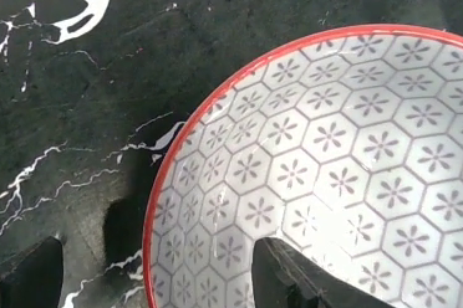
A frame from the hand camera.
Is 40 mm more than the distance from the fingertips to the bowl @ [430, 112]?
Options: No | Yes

No

